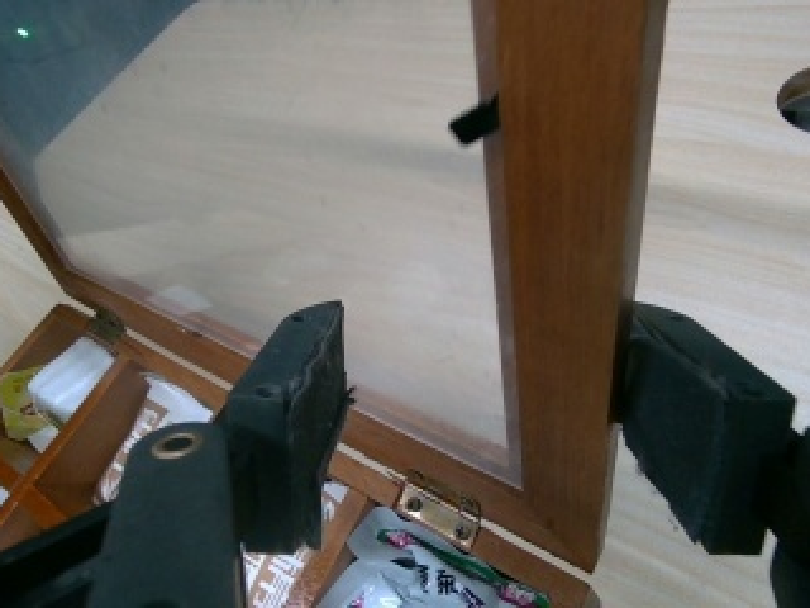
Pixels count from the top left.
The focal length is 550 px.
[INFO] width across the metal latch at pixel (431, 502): 0.011 meters
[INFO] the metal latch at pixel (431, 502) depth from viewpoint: 0.152 meters
